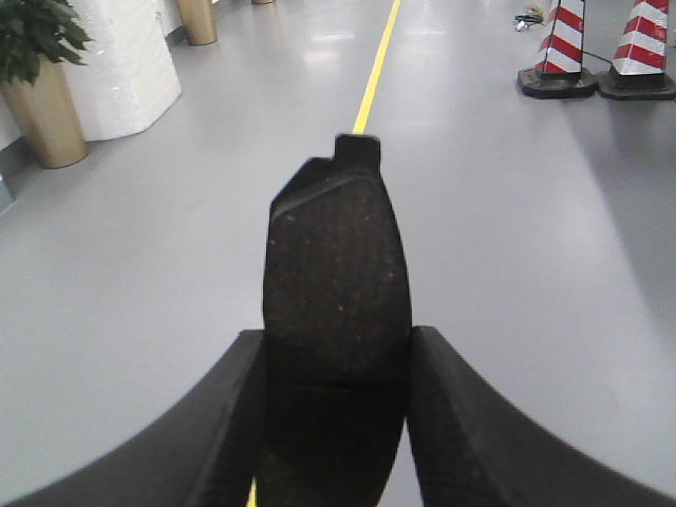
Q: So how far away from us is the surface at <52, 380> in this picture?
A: 1.471 metres
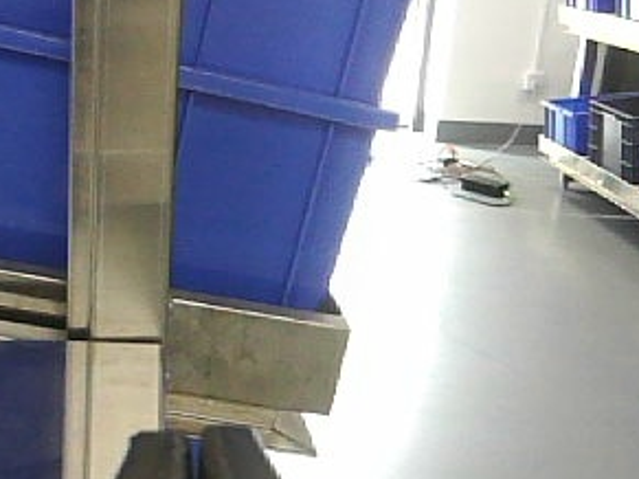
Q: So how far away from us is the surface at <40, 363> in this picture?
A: 0.624 metres
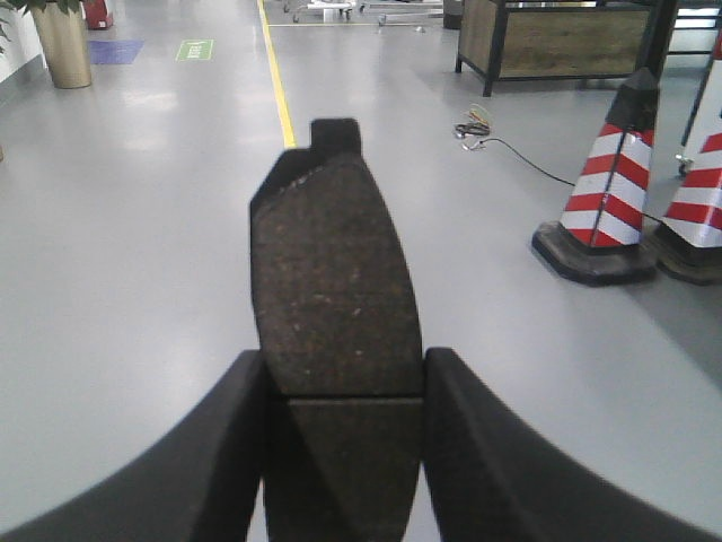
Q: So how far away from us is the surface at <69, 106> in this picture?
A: 3.376 metres
